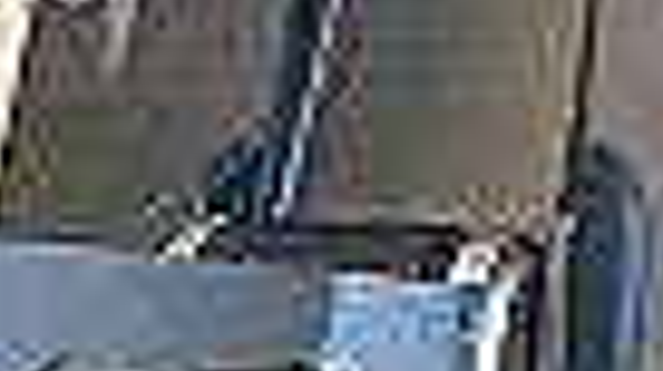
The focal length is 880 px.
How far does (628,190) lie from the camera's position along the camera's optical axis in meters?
0.399

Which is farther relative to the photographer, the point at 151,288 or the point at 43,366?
the point at 151,288

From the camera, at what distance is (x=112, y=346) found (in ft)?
0.680

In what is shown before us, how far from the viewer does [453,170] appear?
489 mm

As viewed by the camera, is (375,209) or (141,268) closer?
(141,268)

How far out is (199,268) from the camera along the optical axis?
0.238 m

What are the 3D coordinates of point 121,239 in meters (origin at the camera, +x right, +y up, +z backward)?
(-0.130, -0.034, -0.563)

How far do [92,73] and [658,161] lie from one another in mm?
384

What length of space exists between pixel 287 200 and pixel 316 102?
6.5 centimetres

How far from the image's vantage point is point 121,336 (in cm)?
21.0

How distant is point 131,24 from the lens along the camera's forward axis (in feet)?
2.004

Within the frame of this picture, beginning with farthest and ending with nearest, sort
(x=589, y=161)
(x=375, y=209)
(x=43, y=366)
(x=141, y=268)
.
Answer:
1. (x=375, y=209)
2. (x=589, y=161)
3. (x=141, y=268)
4. (x=43, y=366)

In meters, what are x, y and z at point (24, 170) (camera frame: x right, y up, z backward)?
(-0.210, 0.009, -0.631)

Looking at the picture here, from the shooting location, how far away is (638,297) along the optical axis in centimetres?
38.5

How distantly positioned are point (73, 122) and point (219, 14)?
0.129m

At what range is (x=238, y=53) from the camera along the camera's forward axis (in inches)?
21.96

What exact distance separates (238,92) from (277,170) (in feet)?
0.175

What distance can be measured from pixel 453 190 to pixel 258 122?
128 millimetres

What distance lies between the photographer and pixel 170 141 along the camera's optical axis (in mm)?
566

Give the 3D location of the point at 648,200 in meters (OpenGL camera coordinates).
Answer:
(0.147, -0.007, -0.398)

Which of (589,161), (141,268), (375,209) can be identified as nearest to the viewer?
(141,268)

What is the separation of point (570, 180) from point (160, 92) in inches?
11.37
